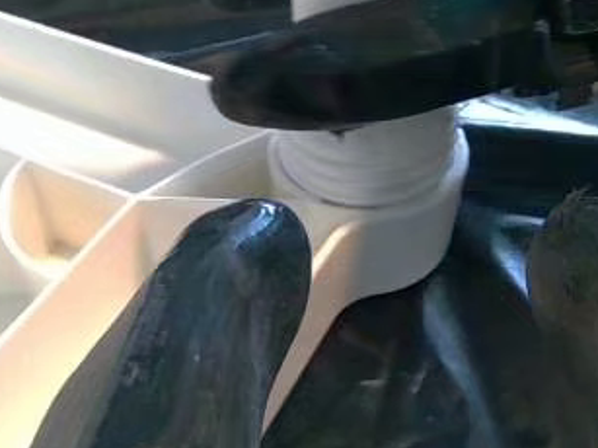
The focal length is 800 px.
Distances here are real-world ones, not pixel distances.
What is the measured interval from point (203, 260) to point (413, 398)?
117 mm

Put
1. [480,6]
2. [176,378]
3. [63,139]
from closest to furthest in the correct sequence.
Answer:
[176,378]
[480,6]
[63,139]

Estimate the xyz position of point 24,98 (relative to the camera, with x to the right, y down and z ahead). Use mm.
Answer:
(-85, -39, 249)

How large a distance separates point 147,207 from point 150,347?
0.115 m

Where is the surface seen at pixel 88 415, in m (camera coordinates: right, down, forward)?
(-0.016, 0.015, 0.064)

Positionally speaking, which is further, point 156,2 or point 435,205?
point 156,2

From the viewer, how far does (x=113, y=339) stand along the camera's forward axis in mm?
71

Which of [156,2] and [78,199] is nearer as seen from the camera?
[78,199]

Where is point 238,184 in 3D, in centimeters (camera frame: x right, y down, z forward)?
(-1.5, -1.0, 20.4)

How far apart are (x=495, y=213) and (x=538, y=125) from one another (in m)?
0.041

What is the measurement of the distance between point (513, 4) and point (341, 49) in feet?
0.125

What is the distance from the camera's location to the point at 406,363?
0.632ft

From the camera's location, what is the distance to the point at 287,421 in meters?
0.184

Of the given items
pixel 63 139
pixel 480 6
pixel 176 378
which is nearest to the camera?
pixel 176 378

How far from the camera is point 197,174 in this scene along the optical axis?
195 mm

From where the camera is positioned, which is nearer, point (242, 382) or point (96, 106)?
point (242, 382)

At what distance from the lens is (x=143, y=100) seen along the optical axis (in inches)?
8.91

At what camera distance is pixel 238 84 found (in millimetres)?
161

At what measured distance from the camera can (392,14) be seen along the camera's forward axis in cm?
16.0

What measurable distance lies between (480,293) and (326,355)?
0.045 m

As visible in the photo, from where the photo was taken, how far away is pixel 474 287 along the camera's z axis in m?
0.208

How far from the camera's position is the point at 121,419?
62 mm

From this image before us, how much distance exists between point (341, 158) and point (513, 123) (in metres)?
0.088
